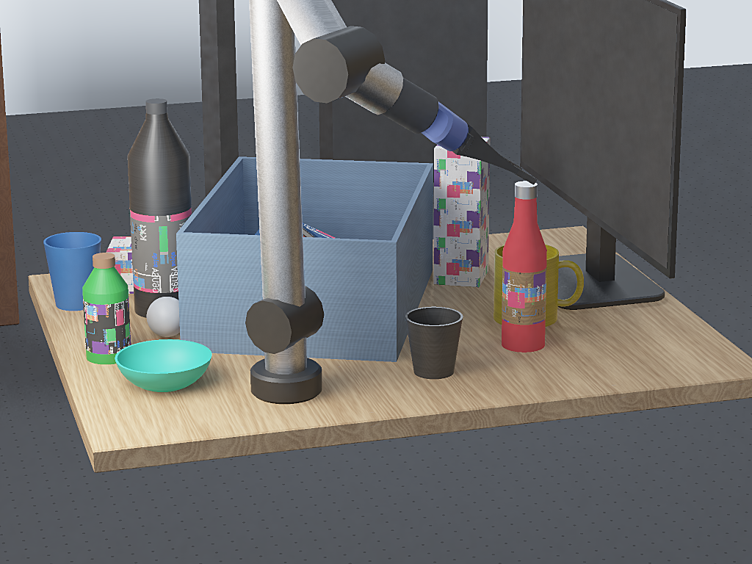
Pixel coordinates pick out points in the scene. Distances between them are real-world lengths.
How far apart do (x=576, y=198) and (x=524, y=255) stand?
0.352m

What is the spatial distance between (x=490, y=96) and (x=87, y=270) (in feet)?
15.606

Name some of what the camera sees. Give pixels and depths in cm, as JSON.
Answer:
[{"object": "bottle", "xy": [524, 276], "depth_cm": 277.2}, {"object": "cup", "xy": [433, 341], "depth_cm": 268.7}]

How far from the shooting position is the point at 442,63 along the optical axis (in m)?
6.375

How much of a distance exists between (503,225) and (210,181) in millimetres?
1447

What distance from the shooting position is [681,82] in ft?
8.839

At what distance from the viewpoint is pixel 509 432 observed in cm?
456.3

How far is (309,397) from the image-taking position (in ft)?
8.657

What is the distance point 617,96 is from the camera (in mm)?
2894

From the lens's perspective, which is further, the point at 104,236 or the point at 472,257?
the point at 104,236

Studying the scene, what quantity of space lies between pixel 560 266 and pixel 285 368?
1.594 ft

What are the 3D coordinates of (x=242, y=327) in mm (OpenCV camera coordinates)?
(-182, 63, 2792)

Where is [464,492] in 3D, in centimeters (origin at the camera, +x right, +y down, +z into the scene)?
(18.4, 43.8, 426.3)

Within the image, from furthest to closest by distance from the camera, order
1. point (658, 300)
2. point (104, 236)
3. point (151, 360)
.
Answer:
point (104, 236) > point (658, 300) > point (151, 360)

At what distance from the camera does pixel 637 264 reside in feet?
18.698

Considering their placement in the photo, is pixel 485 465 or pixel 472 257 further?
pixel 485 465

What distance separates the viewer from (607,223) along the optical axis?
9.766 feet

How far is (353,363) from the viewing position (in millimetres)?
2769
